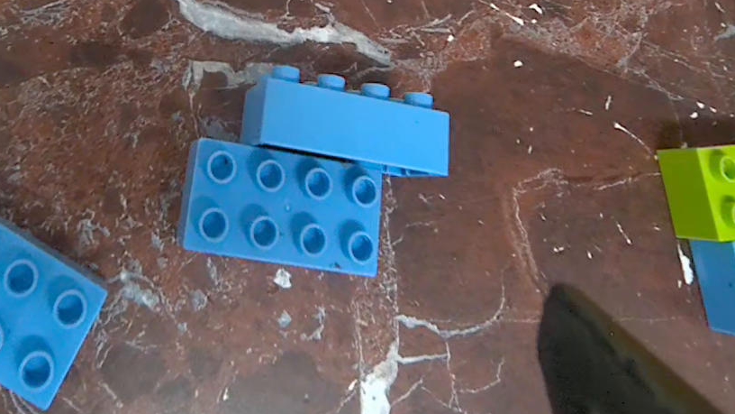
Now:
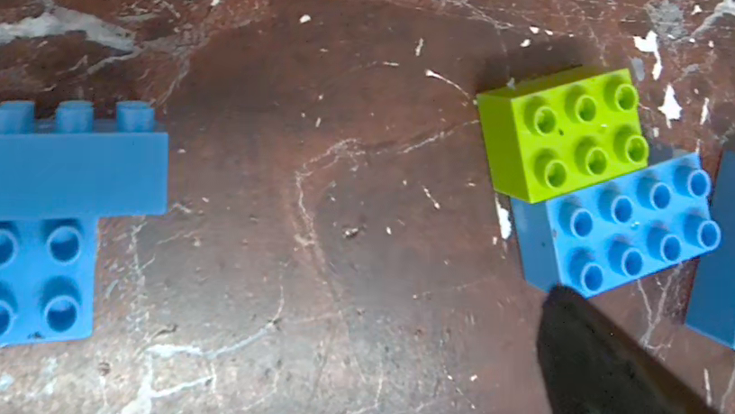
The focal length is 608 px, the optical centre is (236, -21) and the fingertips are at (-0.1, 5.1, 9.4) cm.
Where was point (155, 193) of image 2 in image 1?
[440, 158]
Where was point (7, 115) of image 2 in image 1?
[330, 82]
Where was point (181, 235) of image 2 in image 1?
[423, 223]
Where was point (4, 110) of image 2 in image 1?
[326, 78]
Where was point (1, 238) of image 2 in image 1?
[320, 177]
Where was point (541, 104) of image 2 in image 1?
[723, 155]
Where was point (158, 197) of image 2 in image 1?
[442, 161]
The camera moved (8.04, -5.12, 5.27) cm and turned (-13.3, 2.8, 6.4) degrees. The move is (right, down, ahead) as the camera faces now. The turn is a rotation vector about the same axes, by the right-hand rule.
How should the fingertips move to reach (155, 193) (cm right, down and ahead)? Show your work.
In image 1: (440, 158)
Lens distortion: small
With the camera's turn undone = (440, 158) rotated by (13.3, -2.8, -6.4) degrees = (411, -10)
Shift in x = 411 - 155 = 256 px
Pixels from centre = 411 - 236 = 175 px
Depth = (focal length * move right - pixels from centre * move ahead) / shift = (608 * 8.04 - 175 * 5.27) / 256 = (4888.32 - 922.25) / 256 = 3966.07 / 256 = 15.5 cm
Right of the camera ~ -2.1 cm
Down from the camera ~ 5.1 cm
From the fingertips = (right, down, depth) - fingertips = (-2.1, 5.1, 15.5) - (-0.1, 5.1, 9.4) = (-2.0, 0.0, 6.1) cm
Between the fingers? no
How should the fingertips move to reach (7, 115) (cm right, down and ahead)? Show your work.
In image 1: (330, 82)
Lens distortion: small
With the camera's turn undone = (330, 82) rotated by (13.3, -2.8, -6.4) degrees = (302, -69)
Shift in x = 302 - 7 = 295 px
Pixels from centre = 302 - 236 = 66 px
Depth = (focal length * move right - pixels from centre * move ahead) / shift = (608 * 8.04 - 66 * 5.27) / 295 = (4888.32 - 347.82) / 295 = 4540.5 / 295 = 15.4 cm
Right of the camera ~ -5.8 cm
Down from the camera ~ 3.2 cm
From the fingertips = (right, down, depth) - fingertips = (-5.8, 3.2, 15.4) - (-0.1, 5.1, 9.4) = (-5.7, -1.9, 6.0) cm
Between the fingers? no
